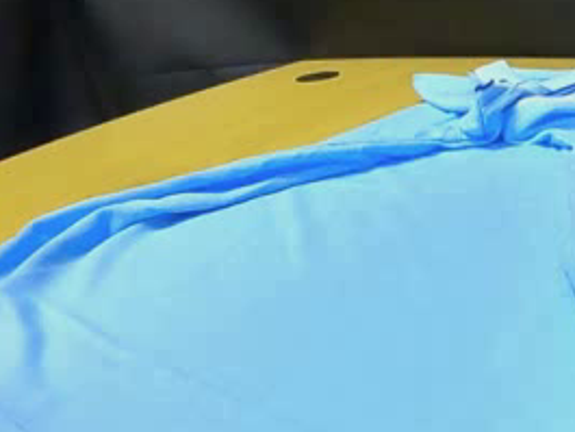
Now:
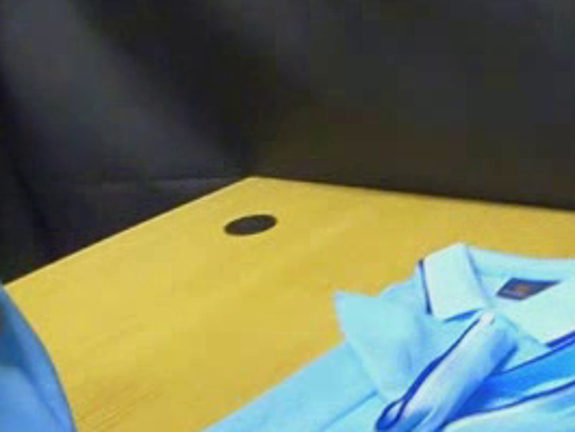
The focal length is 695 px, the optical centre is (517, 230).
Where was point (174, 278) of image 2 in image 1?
[253, 106]
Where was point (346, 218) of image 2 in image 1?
[396, 68]
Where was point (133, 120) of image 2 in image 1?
[197, 17]
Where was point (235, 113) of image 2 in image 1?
[295, 3]
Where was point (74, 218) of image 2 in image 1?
[135, 101]
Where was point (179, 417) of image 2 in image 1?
[300, 146]
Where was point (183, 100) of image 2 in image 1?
out of view
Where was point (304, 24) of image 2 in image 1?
out of view
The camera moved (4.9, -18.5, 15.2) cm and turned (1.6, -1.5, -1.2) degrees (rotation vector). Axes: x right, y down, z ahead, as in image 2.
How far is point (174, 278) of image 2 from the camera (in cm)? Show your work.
In image 1: (253, 106)
Lens distortion: too large to triangulate
Estimated depth ≈ 54.1 cm
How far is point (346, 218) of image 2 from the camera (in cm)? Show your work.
In image 1: (396, 68)
Lens distortion: too large to triangulate
Estimated depth ≈ 66.4 cm
